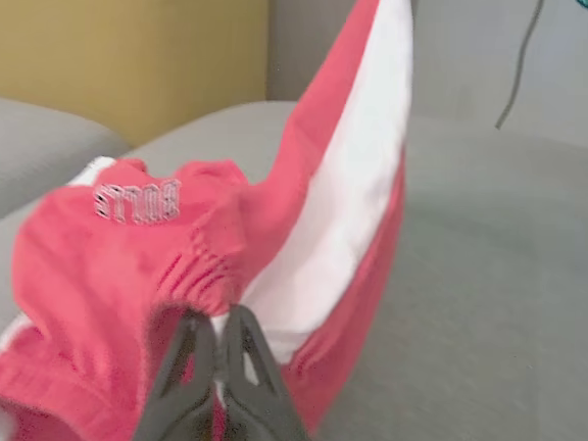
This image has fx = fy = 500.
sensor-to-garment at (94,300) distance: 0.209 m.
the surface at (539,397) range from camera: 0.252 m.
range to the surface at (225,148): 0.495 m.
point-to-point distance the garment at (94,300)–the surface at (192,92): 0.608 m.
